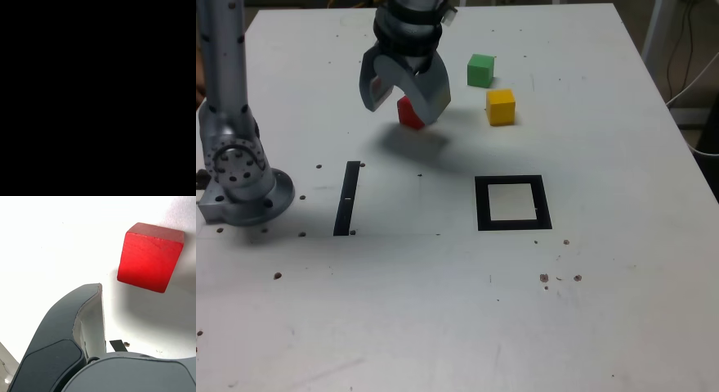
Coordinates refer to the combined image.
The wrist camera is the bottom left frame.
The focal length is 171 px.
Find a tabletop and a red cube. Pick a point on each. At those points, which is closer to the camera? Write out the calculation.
Tabletop: at (28, 252), depth ≈ 21.3 cm
Red cube: at (151, 256), depth ≈ 12.1 cm
Comparison: 12.1 < 21.3
Answer: red cube
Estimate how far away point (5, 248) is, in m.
0.223
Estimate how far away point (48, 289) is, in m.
0.236
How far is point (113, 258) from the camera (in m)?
0.176
